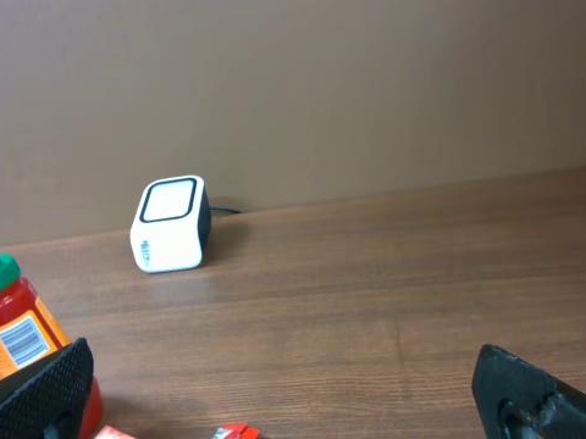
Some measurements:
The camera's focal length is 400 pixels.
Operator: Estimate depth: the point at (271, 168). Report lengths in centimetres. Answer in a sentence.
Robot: The depth of the point at (271, 168) is 61.5cm.
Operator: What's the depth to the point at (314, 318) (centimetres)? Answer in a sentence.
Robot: The camera sees the point at (314, 318) at a depth of 39.0cm.
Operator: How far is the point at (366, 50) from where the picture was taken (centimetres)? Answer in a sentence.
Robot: The depth of the point at (366, 50) is 53.5cm.
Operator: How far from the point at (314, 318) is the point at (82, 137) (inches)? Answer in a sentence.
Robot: The point at (314, 318) lies at a distance from the point at (82, 137) of about 17.9in.
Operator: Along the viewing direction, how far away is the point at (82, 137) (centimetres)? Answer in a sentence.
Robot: The point at (82, 137) has a depth from the camera of 59.1cm.
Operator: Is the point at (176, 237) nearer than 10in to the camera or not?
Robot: No.
